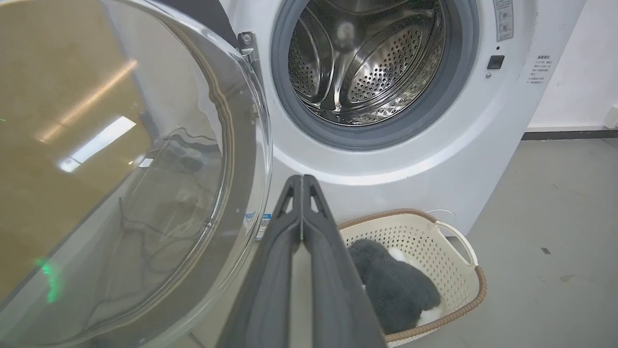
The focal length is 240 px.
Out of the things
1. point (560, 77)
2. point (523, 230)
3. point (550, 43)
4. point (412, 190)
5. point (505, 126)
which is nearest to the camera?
point (550, 43)

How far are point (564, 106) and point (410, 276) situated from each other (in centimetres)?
108.8

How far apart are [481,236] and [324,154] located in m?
0.541

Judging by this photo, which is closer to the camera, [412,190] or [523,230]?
[412,190]

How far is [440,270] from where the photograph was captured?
1.740 ft

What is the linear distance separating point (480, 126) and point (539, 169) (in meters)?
0.710

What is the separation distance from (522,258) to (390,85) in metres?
0.605

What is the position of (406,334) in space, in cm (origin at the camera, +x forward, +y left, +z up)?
(36.2, -15.6, -26.1)

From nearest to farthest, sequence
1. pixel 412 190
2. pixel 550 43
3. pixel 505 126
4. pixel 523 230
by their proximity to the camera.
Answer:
pixel 550 43
pixel 505 126
pixel 412 190
pixel 523 230

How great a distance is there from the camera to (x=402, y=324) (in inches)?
16.49

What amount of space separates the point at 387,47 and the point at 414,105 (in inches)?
13.19

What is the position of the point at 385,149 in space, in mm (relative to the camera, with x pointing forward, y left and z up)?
(494, -164, 39)

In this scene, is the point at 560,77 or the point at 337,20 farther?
the point at 560,77

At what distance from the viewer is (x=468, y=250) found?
0.458 metres

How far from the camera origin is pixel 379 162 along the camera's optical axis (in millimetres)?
512

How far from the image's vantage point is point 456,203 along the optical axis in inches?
22.05

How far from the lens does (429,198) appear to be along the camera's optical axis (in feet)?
1.804

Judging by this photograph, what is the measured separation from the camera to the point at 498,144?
45.5cm

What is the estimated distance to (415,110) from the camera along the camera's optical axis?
0.468m

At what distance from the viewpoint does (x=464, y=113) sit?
441mm

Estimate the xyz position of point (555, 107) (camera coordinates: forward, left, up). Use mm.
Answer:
(922, -1032, 253)

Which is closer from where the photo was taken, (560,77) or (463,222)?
(463,222)

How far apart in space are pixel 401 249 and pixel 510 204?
0.449 m
